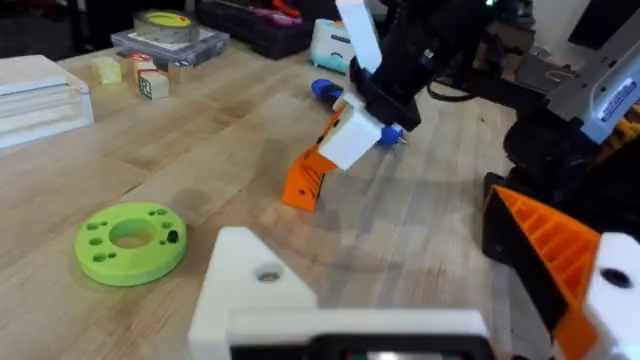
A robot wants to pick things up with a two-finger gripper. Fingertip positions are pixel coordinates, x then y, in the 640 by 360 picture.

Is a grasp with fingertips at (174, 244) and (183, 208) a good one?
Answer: No

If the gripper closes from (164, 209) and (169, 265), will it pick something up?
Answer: No

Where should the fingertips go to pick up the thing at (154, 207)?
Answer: [[137, 245], [196, 235]]

